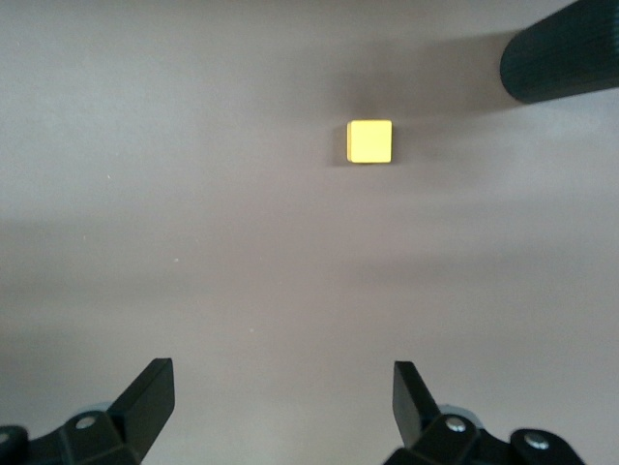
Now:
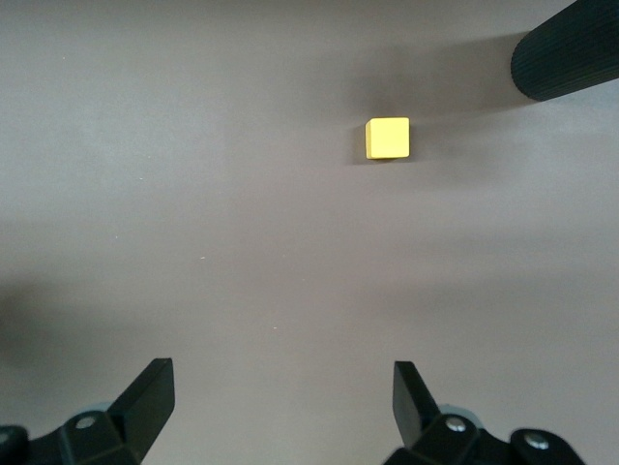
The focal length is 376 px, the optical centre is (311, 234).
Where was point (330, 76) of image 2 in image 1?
[310, 71]
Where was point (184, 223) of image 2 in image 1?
[156, 224]
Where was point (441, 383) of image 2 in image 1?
hidden
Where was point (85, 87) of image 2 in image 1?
[44, 77]
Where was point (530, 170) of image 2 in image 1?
[515, 175]
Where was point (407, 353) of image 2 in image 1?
[385, 356]
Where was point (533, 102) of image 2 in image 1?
[521, 105]
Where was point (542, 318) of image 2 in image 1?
[519, 323]
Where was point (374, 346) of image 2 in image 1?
[352, 349]
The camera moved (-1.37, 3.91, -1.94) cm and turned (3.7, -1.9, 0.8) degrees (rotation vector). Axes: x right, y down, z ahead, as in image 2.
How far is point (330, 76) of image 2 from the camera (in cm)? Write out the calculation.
Match in image 1: (310, 71)
Lens distortion: small
Corrected for the turn = (310, 71) rotated by (-3.7, 1.9, -0.8) degrees = (320, 99)
Parallax in y = 99 - 76 = 23 px
Pixels from centre = 99 - 234 = -135 px
Depth = (focal length × move down - pixels from centre × move ahead) / parallax = (376 × 3.91 - (-135) × (-1.94)) / 23 = (1470.16 - 261.9) / 23 = 1208.26 / 23 = 52.5 cm
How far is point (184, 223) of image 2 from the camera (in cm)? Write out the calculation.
Match in image 1: (156, 224)
Lens distortion: small
Corrected for the turn = (156, 224) rotated by (-3.7, 1.9, -0.8) degrees = (170, 250)
Parallax in y = 250 - 223 = 27 px
Pixels from centre = 250 - 234 = 16 px
Depth = (focal length × move down - pixels from centre × move ahead) / parallax = (376 × 3.91 - 16 × (-1.94)) / 27 = (1470.16 - (-31.04)) / 27 = 1501.2 / 27 = 55.6 cm
